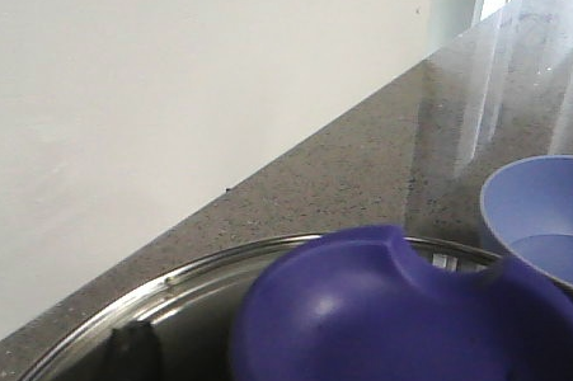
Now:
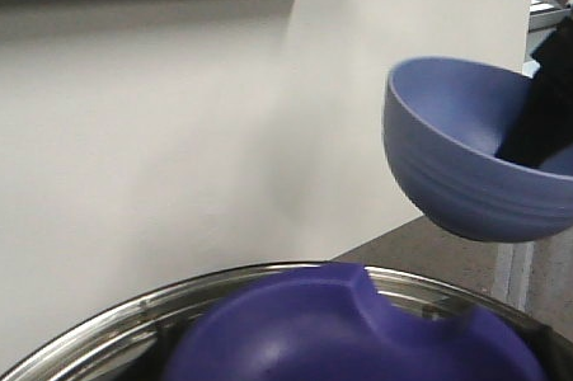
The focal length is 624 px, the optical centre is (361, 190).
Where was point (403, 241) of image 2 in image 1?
[324, 153]
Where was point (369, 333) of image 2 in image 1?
moved
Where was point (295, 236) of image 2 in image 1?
[183, 160]
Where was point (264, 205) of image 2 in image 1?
[135, 118]
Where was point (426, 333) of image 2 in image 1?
on the gripper
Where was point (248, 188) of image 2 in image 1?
[106, 94]
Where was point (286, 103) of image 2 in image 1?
out of view
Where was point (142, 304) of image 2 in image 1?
moved
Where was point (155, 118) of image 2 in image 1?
out of view
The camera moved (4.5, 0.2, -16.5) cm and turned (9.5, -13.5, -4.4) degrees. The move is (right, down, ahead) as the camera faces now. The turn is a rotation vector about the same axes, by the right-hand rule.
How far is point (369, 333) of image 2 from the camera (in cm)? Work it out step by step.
Same point in image 1: it moved, so can't triangulate
Estimated depth ≈ 10.0 cm
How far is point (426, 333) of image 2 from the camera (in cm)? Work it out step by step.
Same point in image 1: it moves with the camera, so can't triangulate
Estimated depth ≈ 9.9 cm
